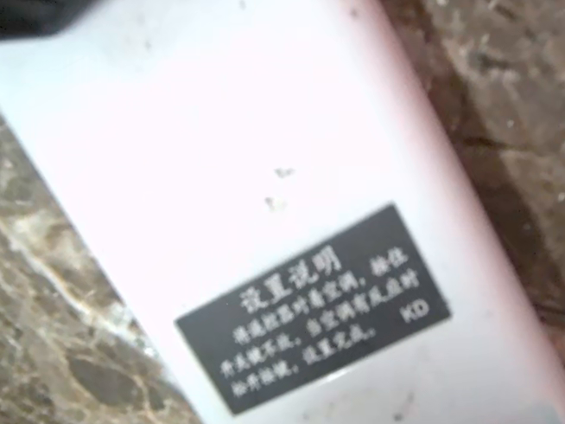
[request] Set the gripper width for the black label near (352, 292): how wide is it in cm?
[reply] 1.6 centimetres
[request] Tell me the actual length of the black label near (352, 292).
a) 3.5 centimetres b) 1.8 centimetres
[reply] a
